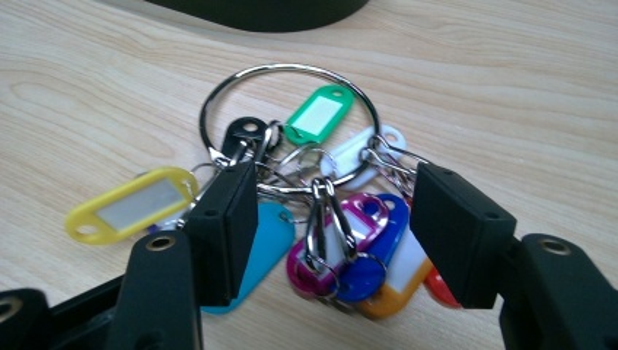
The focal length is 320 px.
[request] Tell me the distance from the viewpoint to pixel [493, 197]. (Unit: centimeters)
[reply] 14.4 cm
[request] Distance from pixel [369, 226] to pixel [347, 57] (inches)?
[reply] 4.3 in
